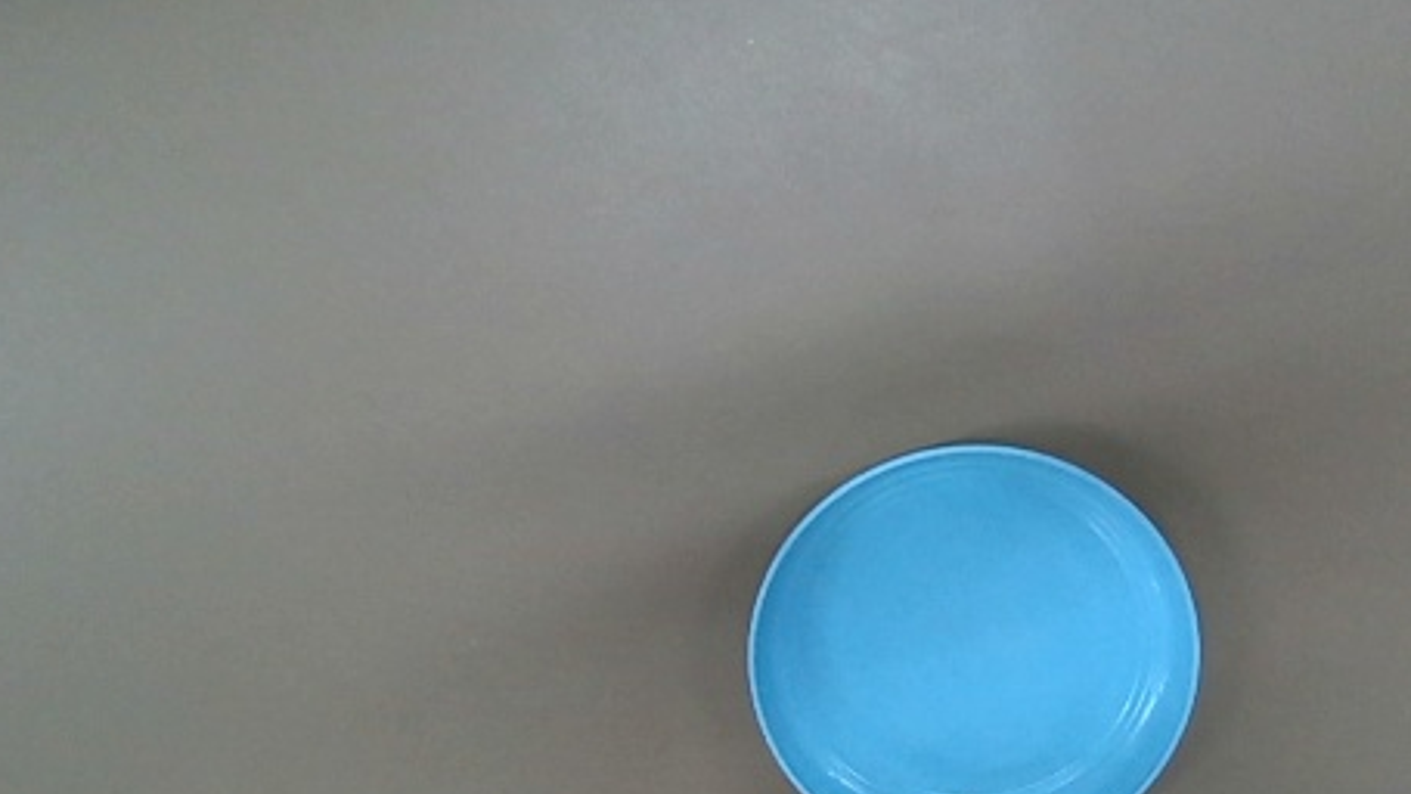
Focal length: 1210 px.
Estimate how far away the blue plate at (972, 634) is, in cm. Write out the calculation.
Actual size ~ 19.6 cm
Edge pixels: (752, 654), (1198, 654)
Size in the image = 1198 - 752 = 446 px
Distance = focal length * actual size / size in the image = 1210 * 19.6 / 446 = 53.2 cm
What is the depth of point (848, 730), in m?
0.547
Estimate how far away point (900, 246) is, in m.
0.516
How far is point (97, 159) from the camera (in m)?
0.511
